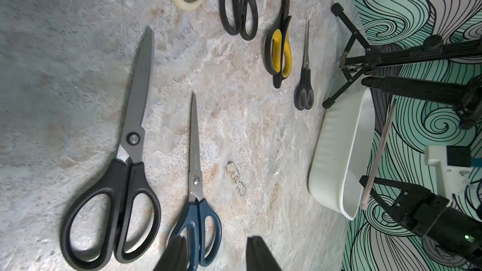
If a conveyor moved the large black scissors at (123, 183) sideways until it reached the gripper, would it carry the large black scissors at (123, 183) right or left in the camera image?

Right

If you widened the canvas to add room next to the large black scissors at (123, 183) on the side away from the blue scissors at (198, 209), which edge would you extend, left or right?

Left

